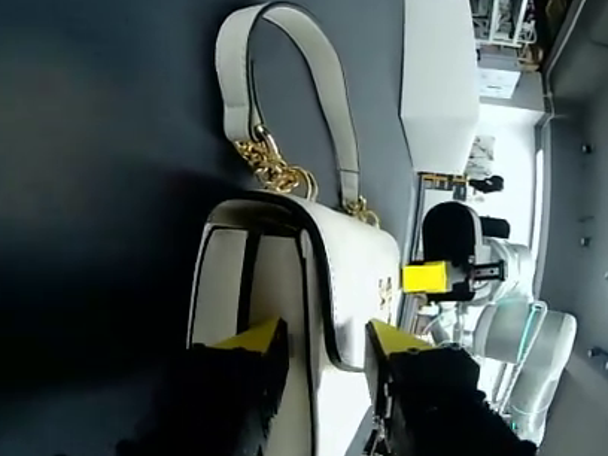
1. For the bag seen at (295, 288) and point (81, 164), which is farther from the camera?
The bag seen at (295, 288) is further.
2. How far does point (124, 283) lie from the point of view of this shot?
9.0 centimetres.
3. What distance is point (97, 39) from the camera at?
Approximately 6.4 centimetres.
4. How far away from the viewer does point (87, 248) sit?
7.6 centimetres from the camera.
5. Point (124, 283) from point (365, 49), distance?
Around 32.8 centimetres.
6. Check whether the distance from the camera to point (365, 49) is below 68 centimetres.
yes
